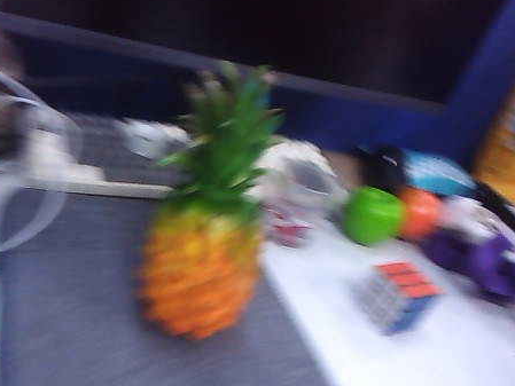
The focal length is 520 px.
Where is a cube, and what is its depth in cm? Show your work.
Location: (396, 296)
Edge pixels: (373, 321), (417, 269)
Size in pixels = √((417 − 373)² + (321 − 269)²) = 68 px
Actual size ≈ 7.8 cm
Depth = focal length × actual size ÷ size in pixels = 520 × 7.8 ÷ 68 = 59.6 cm
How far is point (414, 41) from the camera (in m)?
0.68
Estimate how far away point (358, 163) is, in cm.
92.3
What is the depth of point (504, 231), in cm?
70.6
